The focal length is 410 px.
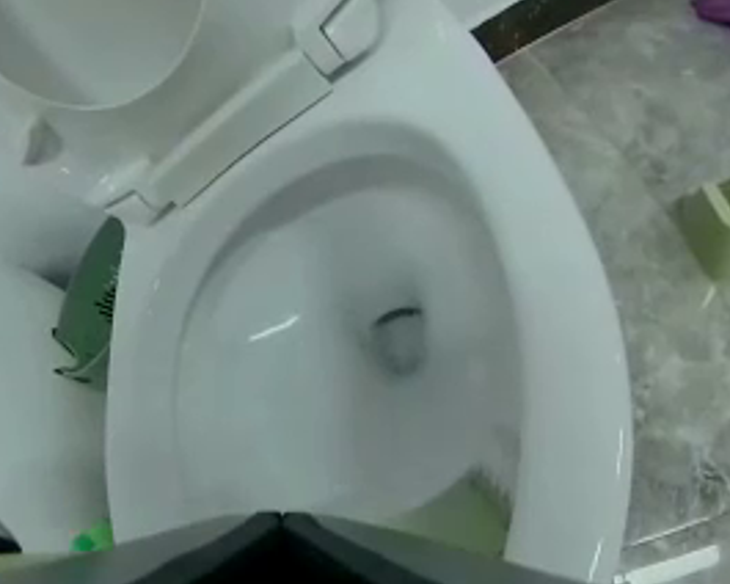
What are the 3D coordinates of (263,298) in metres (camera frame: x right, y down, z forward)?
(-0.107, 0.007, 0.429)

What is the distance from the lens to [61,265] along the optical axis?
92.7 centimetres

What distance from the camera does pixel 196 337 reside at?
36.8 cm

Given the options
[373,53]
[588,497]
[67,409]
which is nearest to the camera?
[588,497]

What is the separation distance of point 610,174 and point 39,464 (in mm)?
993

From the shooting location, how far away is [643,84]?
0.601 m

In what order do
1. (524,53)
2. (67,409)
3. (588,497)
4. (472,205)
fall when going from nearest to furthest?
(588,497), (472,205), (67,409), (524,53)

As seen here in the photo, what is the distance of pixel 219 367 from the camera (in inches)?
14.81

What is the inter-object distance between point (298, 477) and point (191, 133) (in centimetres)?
32.2

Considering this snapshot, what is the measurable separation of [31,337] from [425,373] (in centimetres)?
68.2

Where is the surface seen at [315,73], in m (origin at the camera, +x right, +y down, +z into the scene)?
(-0.033, -0.164, 0.292)

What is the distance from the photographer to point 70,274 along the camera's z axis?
37.43 inches

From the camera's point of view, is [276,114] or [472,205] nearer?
[472,205]

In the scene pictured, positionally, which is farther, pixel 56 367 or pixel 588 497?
pixel 56 367

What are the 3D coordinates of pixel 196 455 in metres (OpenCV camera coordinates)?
(-0.139, 0.139, 0.315)

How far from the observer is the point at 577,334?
159 mm

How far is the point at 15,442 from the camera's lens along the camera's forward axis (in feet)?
1.640

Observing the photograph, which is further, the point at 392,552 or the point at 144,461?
the point at 144,461

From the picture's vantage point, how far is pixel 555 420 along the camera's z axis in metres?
0.151

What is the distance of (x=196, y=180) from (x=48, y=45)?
186 mm

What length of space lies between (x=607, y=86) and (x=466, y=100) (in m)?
0.576

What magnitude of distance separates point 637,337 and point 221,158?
50.2 centimetres

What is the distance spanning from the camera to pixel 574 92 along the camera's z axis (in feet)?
2.165
